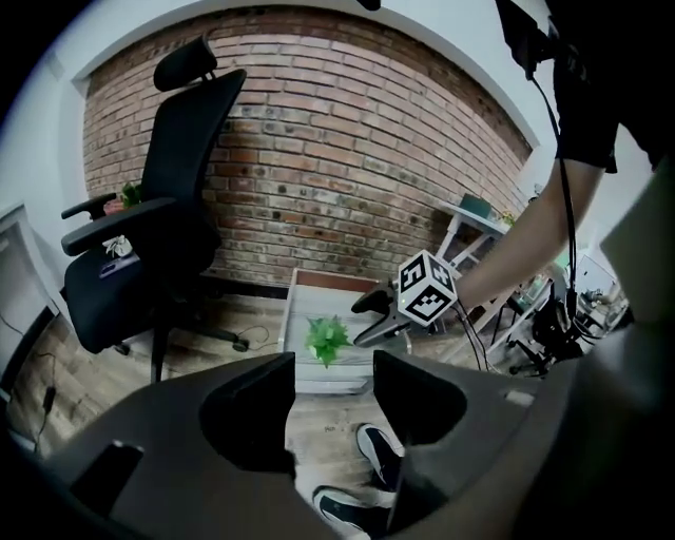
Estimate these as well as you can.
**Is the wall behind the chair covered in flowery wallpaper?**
No, it's brick.

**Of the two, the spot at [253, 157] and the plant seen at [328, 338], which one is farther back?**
The spot at [253, 157].

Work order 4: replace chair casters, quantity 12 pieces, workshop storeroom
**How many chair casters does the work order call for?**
The work order calls for 12 pieces.

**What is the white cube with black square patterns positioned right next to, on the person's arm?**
The gloved hand, at the wrist

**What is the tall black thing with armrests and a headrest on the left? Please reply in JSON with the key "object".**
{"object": "office chair"}

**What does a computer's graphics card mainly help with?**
Rendering images and video

